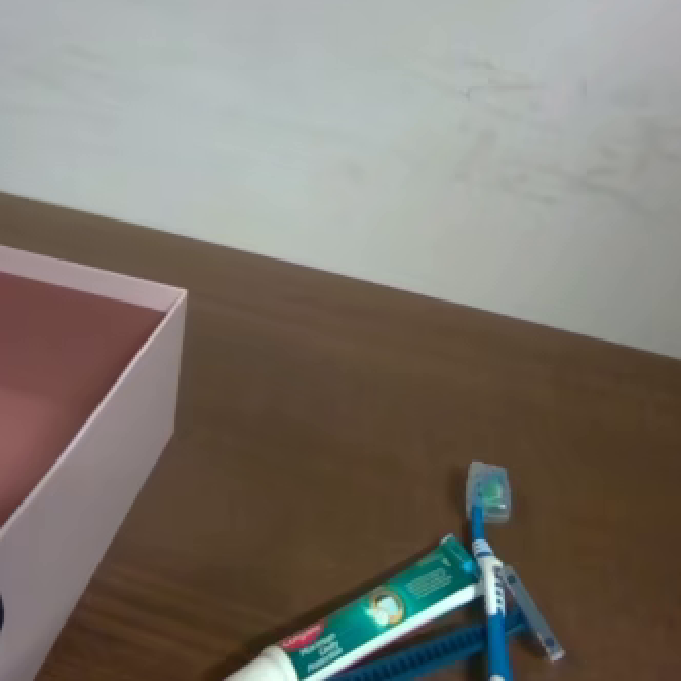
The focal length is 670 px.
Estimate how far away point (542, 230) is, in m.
0.591
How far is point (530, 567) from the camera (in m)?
0.349
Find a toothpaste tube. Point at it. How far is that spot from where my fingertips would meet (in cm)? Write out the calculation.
Where the fingertips would meet: at (316, 583), depth ~ 9.5 cm
Toothpaste tube: at (431, 587), depth ~ 30.6 cm
Ahead = object depth - fingertip depth = 30.6 - 9.5 = 21.1 cm
Right of the fingertips ~ 5.2 cm
Down from the fingertips ~ 8.0 cm
Distance = sqrt(ahead**2 + right**2 + down**2) = sqrt(21.1**2 + 5.2**2 + 8.0**2) = 23.2 cm
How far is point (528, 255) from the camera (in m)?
0.603
